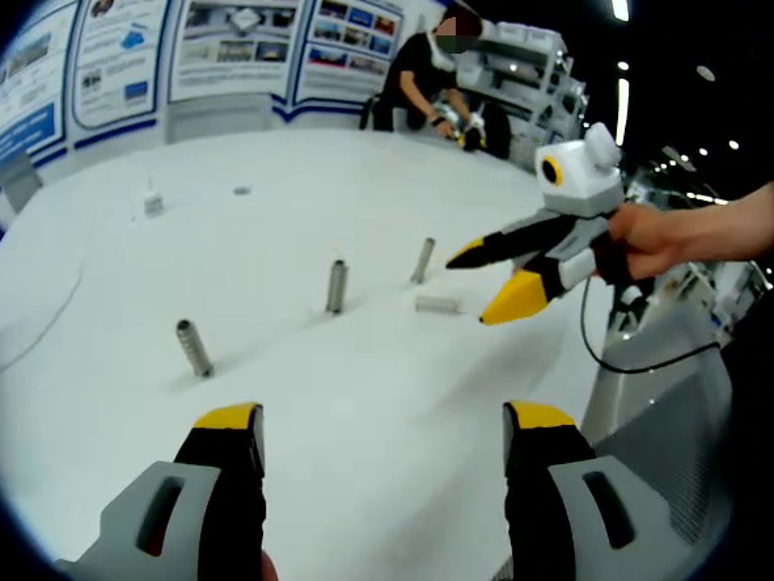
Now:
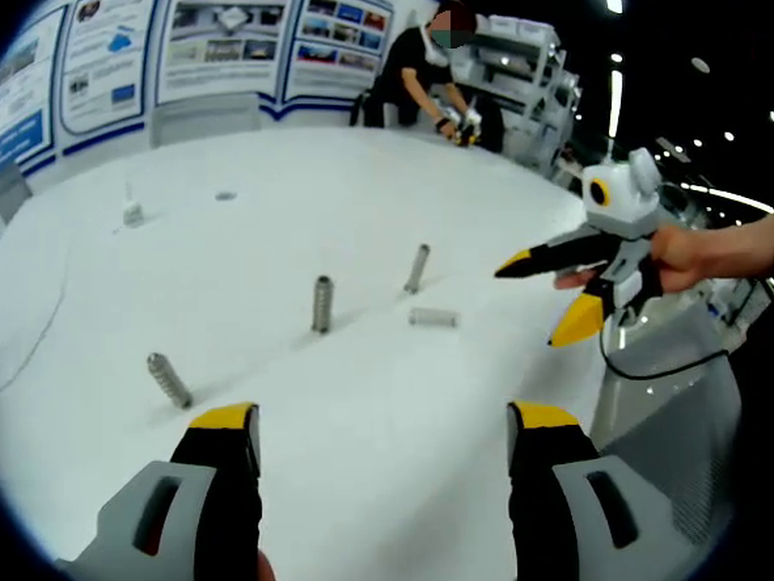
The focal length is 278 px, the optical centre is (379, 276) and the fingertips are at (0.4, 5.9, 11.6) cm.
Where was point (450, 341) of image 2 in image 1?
[452, 328]
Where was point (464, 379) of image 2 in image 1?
[465, 362]
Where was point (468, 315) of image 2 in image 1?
[469, 304]
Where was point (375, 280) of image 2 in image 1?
[383, 269]
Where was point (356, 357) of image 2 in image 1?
[366, 336]
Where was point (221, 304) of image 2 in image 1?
[240, 286]
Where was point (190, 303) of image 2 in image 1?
[210, 284]
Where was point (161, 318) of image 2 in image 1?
[182, 296]
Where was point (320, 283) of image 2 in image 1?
[336, 267]
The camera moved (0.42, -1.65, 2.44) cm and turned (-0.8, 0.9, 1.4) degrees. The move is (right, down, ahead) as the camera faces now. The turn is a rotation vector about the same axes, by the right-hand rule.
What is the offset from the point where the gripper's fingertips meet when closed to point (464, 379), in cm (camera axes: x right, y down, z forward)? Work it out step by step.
In image 1: (465, 362)
Lens distortion: too large to triangulate
Depth ≈ 23.2 cm
Right of the camera ≈ 7.7 cm
Down from the camera ≈ 9.4 cm
Offset = (right, down, depth) - fingertips = (7.7, 9.4, 23.2) - (0.4, 5.9, 11.6) = (7.3, 3.5, 11.6) cm
Between the fingers? no
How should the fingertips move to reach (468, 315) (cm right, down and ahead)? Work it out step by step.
In image 1: (469, 304)
Lens distortion: small
Corrected for the turn = (469, 304) rotated by (0.8, -0.9, -1.4) degrees = (465, 298)
Parallax in y = 298 - 315 = -17 px
Pixels from centre = 298 - 276 = 22 px
Depth = (focal length × move down - pixels from centre × move ahead) / parallax = (278 × (-1.65) - 22 × 2.44) / (-17) = (-458.7 - 53.68) / (-17) = -512.38 / (-17) = 30.1 cm
Right of the camera ≈ 10.1 cm
Down from the camera ≈ 4.4 cm
Offset = (right, down, depth) - fingertips = (10.1, 4.4, 30.1) - (0.4, 5.9, 11.6) = (9.7, -1.5, 18.5) cm
Between the fingers? no
